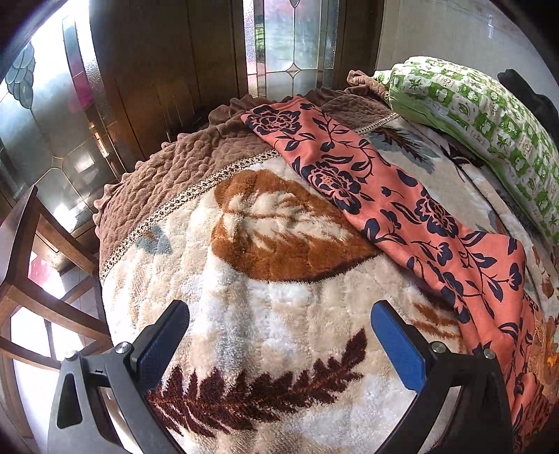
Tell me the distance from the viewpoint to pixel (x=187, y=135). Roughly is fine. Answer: Estimated at 244 millimetres.
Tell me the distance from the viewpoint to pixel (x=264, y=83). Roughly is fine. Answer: Estimated at 585 millimetres.
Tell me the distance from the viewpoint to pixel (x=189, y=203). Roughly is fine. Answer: Estimated at 197 millimetres.
